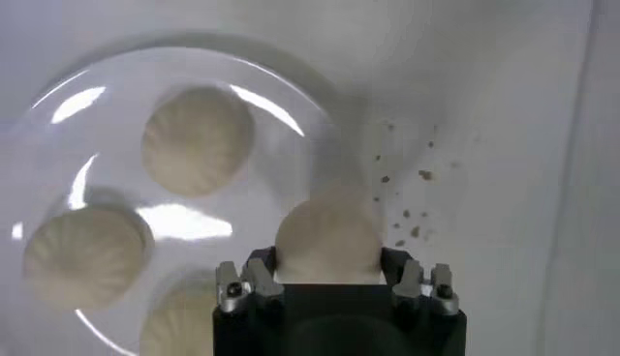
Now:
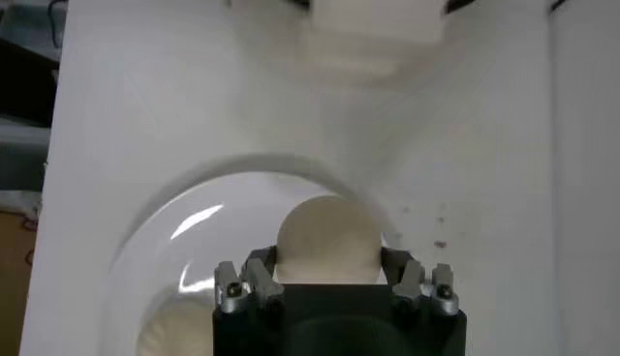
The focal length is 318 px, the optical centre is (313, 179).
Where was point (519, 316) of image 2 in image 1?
[468, 276]
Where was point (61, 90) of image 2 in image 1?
out of view
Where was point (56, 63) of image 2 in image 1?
out of view
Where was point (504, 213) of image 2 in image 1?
[480, 166]
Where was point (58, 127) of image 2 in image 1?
out of view
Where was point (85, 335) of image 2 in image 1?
out of view
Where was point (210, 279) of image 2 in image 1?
[133, 179]
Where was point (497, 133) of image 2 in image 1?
[495, 75]
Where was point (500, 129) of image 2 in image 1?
[499, 71]
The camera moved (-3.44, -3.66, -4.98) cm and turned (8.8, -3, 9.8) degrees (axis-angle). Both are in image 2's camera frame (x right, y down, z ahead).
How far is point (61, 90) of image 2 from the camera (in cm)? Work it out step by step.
Match in image 1: out of view, so can't triangulate
Depth by eye ≈ 35.7 cm
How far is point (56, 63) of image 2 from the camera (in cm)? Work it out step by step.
Match in image 1: out of view, so can't triangulate
Depth by eye ≈ 80.8 cm
